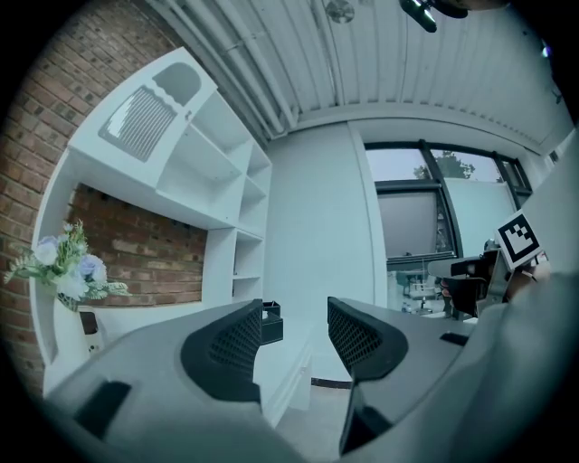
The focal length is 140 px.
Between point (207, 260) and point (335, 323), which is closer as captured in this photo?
point (335, 323)

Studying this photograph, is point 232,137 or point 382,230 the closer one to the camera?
point 232,137

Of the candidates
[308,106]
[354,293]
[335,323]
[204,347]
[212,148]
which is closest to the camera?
[204,347]

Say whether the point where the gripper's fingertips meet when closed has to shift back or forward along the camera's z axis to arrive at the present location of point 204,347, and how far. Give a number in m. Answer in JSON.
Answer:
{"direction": "back", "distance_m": 0.072}

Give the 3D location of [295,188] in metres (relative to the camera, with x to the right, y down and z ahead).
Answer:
(0.029, -0.426, 1.308)

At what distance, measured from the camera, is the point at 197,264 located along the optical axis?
717mm

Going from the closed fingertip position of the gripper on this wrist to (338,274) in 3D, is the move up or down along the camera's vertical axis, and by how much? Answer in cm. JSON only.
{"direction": "down", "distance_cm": 27.0}

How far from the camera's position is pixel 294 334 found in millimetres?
534

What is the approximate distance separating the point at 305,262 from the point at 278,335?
0.660 meters

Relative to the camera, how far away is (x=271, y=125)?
4.282 ft

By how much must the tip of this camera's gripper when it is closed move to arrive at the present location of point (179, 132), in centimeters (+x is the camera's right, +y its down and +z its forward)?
(-40.2, -40.1, 22.2)

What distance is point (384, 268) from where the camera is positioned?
0.872 metres

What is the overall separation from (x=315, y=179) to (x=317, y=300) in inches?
42.31

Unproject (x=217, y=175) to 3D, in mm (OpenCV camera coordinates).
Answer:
(-449, -335, 727)

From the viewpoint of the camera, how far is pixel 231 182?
0.736 meters

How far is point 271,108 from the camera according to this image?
105.4 cm

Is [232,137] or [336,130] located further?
[336,130]

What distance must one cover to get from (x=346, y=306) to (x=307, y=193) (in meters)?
1.248

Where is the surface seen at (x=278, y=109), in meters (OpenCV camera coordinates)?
(-0.160, -1.369, 1.227)

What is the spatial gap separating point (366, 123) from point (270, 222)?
1619mm

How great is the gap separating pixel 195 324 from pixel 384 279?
111.4 cm

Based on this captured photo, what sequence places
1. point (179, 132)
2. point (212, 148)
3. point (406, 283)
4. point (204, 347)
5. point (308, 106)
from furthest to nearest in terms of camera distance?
point (308, 106) → point (406, 283) → point (212, 148) → point (179, 132) → point (204, 347)

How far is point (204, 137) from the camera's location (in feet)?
1.501

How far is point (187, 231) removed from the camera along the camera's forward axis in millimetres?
674

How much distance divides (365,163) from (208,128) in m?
1.310

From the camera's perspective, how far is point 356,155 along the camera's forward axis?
1176 mm

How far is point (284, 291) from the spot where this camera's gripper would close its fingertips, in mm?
1079
